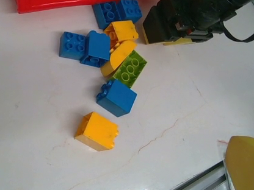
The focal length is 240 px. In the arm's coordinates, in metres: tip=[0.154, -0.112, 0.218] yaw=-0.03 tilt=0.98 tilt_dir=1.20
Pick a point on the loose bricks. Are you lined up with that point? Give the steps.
Loose bricks: at (118, 97)
Going straight down, the gripper lands at: (21, 167)
Gap right in the image ≈ 0.106 m
Gap up in the image ≈ 0.085 m
Image right, in the arm's axes = (cos(yaw), sin(yaw)) = (cos(-0.03), sin(-0.03)) = (1.000, -0.030)
Image up, in the arm's axes = (-sin(yaw), cos(yaw)) = (0.030, 1.000)
Move = gap right * image right + gap up * image up = 0.106 * (1.000, -0.030) + 0.085 * (0.030, 1.000) = (0.109, 0.082) m
Goal = tip + move = (0.154, -0.112) + (0.109, 0.082) = (0.263, -0.030) m
Distance to move = sqrt(0.109^2 + 0.082^2) = 0.136 m
Lined up (within 0.02 m)? 0.136 >= 0.02, so no
